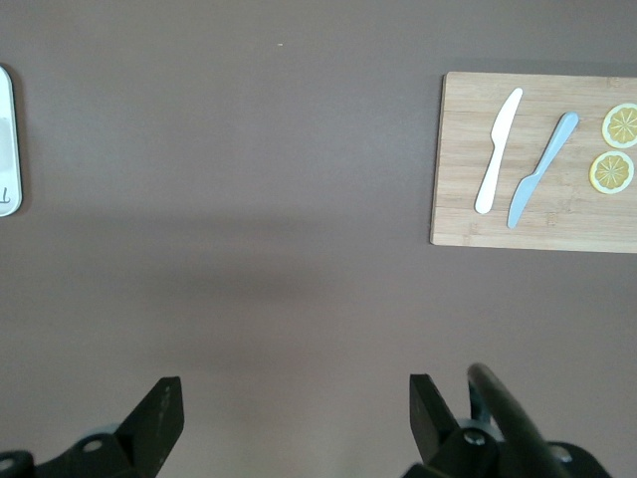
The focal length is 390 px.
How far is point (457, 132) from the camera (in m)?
0.531
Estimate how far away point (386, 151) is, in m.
0.548
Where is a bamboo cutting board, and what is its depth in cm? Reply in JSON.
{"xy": [567, 216], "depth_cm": 54.7}
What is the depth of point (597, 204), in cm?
54.3
